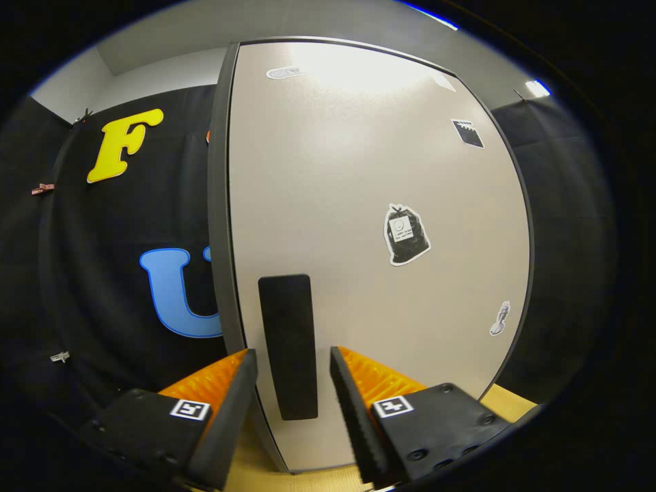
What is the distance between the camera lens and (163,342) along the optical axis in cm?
42.0

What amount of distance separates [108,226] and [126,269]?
5.92 inches

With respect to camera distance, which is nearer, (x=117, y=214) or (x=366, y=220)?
(x=366, y=220)

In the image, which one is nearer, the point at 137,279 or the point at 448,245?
the point at 448,245

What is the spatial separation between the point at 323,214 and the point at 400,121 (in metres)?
0.125

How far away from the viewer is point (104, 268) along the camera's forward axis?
0.367 m

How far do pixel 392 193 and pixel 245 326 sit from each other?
151 mm

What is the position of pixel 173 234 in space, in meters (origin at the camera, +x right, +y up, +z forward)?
(-0.371, 0.038, 0.452)

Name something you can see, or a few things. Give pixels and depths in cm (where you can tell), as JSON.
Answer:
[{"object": "pale door", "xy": [370, 225], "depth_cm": 15.3}, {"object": "wooden worktop", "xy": [513, 403]}, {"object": "dark handle", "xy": [288, 345], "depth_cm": 13.5}]

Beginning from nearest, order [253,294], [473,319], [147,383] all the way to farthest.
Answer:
[253,294] → [473,319] → [147,383]

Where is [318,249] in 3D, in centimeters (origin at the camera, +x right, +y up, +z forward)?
(-0.6, -0.2, 14.5)

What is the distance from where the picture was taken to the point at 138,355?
38.0 centimetres

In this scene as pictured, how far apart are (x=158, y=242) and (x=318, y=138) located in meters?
0.505

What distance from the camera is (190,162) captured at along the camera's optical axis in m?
0.474

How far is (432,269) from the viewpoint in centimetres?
16.4

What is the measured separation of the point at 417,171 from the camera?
0.536 feet

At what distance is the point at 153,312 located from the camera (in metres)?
0.419

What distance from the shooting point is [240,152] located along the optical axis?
0.448 ft
